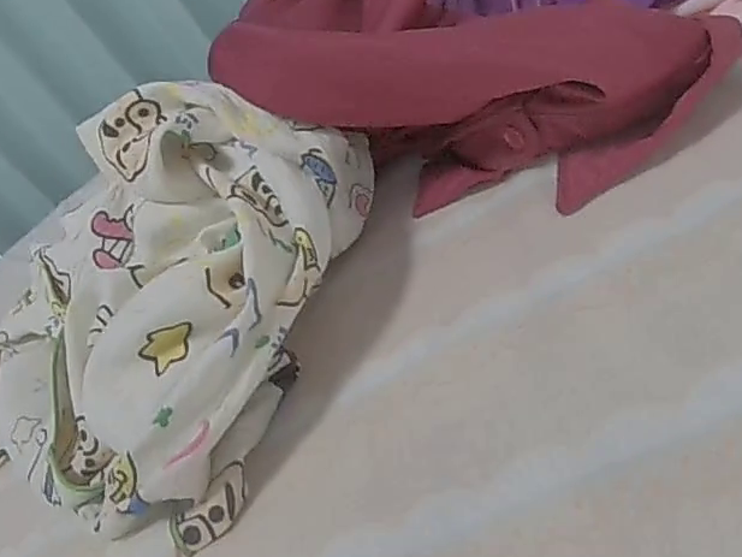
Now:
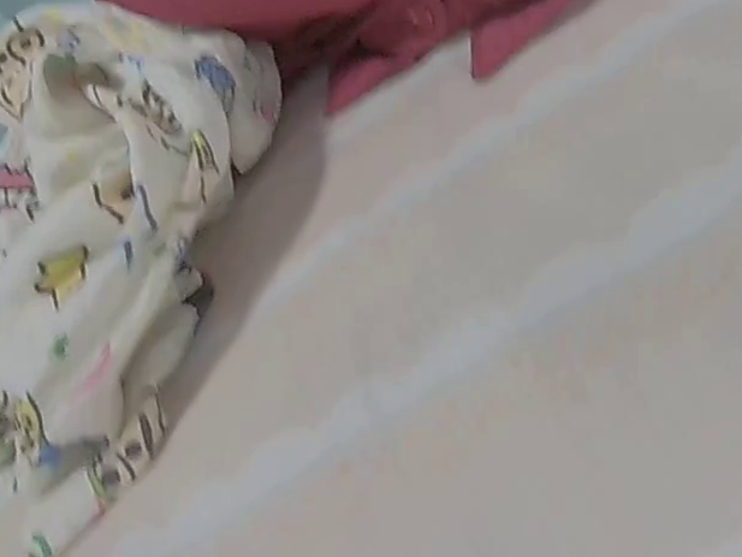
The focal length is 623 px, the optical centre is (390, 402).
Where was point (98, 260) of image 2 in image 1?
[202, 339]
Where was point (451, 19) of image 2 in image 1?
[541, 144]
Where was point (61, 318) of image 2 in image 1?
[164, 388]
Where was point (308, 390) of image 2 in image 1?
[388, 490]
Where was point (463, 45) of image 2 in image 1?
[550, 169]
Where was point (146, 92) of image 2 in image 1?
[256, 181]
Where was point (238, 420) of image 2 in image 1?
[320, 505]
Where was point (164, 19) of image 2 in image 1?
[276, 112]
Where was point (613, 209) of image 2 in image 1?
[673, 375]
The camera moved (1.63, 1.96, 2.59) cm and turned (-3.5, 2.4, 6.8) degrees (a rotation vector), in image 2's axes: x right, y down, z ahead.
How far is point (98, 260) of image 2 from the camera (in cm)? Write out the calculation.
Match in image 1: (202, 339)
Lens distortion: too large to triangulate
Depth ~ 19.1 cm
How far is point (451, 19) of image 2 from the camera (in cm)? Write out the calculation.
Match in image 1: (541, 144)
Lens distortion: too large to triangulate
Depth ~ 23.2 cm
